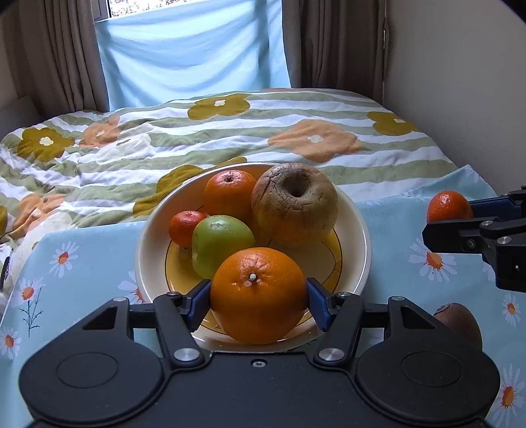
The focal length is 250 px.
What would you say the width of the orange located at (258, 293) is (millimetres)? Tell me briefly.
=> The estimated width of the orange located at (258, 293) is 52 mm.
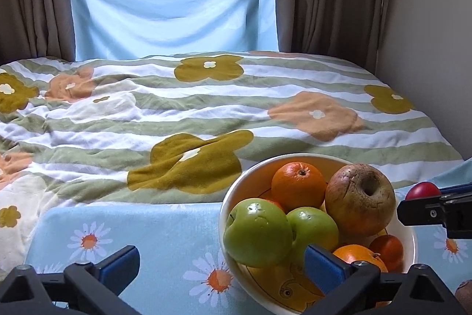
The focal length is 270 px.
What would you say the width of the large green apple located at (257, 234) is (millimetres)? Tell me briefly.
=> The estimated width of the large green apple located at (257, 234) is 53 mm.
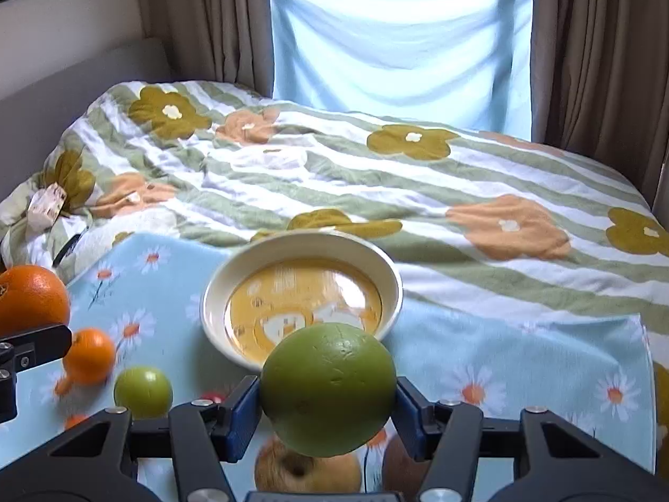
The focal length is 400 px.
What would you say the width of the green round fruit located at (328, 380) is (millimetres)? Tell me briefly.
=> The estimated width of the green round fruit located at (328, 380) is 45 mm.
